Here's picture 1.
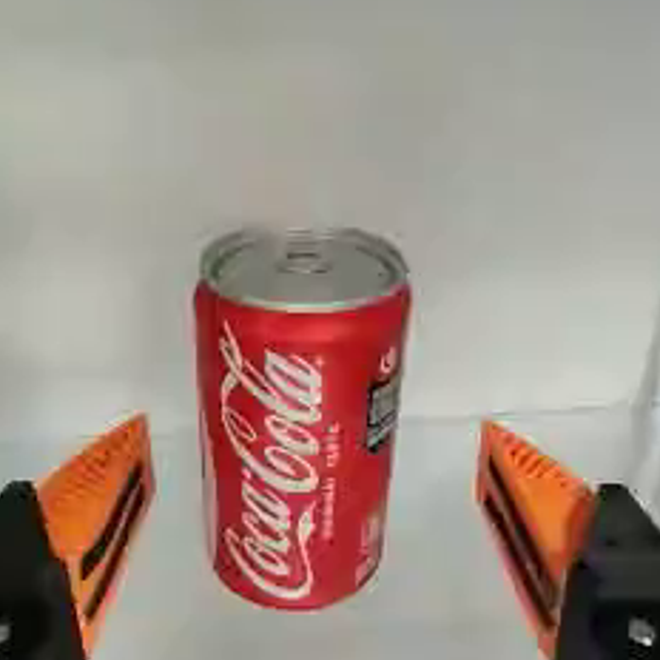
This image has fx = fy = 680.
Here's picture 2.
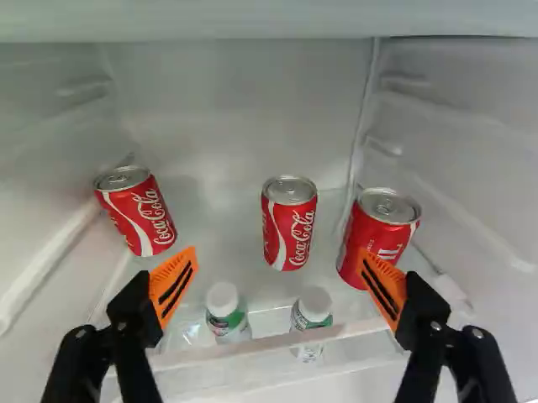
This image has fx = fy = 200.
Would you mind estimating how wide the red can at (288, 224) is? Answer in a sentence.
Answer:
The red can at (288, 224) is approximately 5.5 cm in width.
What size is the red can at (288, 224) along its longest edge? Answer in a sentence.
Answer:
A ruler laid along the red can at (288, 224) would read about 11.6 cm.
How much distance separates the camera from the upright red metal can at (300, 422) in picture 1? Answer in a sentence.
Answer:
The depth at the upright red metal can at (300, 422) in picture 1 is 16.9 cm.
